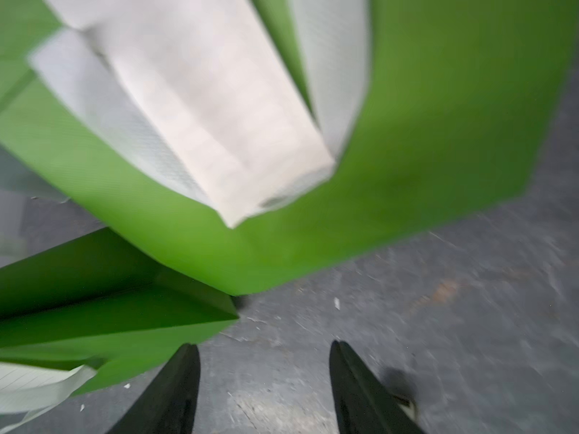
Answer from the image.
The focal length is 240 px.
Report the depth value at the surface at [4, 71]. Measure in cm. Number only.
9.2
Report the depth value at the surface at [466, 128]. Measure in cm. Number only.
12.4
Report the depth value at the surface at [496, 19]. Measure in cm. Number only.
9.7
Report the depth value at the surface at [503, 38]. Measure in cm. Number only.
10.1
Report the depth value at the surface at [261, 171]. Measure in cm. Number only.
12.9
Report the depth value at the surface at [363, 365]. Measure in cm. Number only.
8.2
